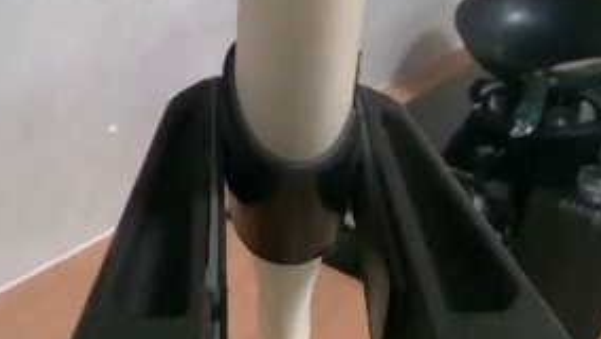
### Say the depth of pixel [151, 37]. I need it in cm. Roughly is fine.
82

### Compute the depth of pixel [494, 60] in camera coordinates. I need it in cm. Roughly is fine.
107

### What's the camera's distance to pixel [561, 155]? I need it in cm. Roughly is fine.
97

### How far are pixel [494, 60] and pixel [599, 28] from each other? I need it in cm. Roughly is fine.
20

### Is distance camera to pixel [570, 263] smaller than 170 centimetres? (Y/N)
Y

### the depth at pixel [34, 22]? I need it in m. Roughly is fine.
0.69

